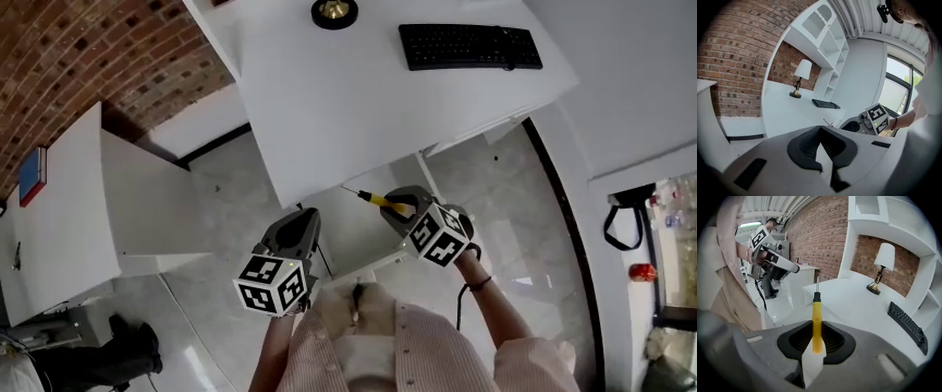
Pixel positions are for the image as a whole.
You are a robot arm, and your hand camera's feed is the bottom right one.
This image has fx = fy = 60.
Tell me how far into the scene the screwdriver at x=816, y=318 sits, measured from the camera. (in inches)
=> roughly 4.2 in
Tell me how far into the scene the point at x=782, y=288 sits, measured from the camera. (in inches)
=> roughly 66.3 in
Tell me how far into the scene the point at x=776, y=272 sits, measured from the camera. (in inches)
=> roughly 6.1 in
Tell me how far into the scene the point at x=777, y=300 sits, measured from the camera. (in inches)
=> roughly 49.4 in
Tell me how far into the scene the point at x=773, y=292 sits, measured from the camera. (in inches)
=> roughly 54.6 in
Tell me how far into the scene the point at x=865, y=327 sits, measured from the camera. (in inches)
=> roughly 5.5 in
